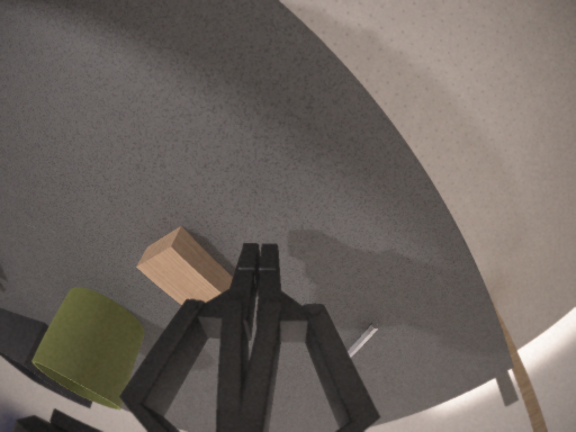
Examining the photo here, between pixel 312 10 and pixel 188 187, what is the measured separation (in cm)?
82.3

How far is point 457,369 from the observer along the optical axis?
305 mm

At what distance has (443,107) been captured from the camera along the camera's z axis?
0.812m

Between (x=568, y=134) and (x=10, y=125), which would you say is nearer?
(x=10, y=125)

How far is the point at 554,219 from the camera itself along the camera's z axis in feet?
3.642

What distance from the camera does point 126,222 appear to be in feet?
0.462

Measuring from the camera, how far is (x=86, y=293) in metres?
0.180

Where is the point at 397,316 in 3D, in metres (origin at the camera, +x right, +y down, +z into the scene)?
(0.091, 0.084, 0.196)

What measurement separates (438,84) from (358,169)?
3.063 ft

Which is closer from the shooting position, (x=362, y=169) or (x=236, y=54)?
(x=236, y=54)

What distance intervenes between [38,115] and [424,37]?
1.000 meters

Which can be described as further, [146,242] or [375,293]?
[375,293]

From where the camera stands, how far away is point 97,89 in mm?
95

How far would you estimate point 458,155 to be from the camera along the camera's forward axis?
921 mm

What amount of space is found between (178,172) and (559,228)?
222.1 centimetres

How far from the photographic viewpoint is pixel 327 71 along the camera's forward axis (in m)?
0.096

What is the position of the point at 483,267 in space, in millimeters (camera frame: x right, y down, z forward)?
(1216, 319, 1318)
